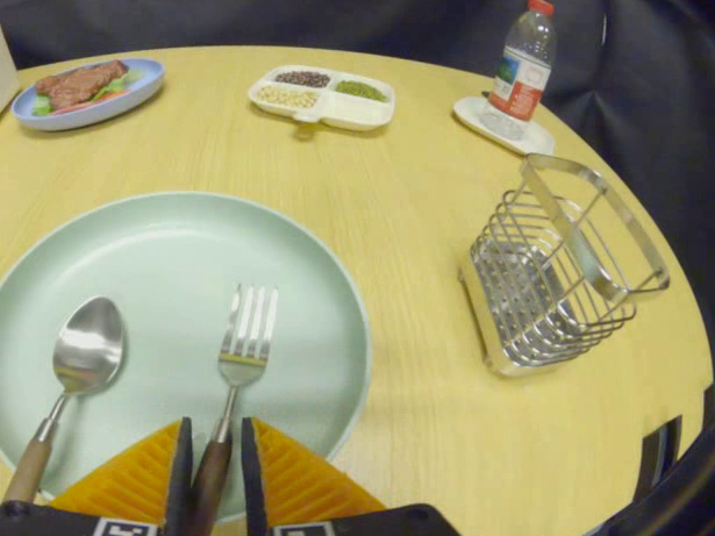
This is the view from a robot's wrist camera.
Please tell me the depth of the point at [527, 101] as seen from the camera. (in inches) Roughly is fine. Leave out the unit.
15
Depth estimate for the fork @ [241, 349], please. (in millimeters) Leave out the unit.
178
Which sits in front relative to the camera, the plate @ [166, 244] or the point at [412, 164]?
plate @ [166, 244]
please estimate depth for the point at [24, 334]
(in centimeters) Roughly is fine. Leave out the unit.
14
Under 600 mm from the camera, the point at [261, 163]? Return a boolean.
True
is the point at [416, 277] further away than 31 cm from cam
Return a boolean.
False
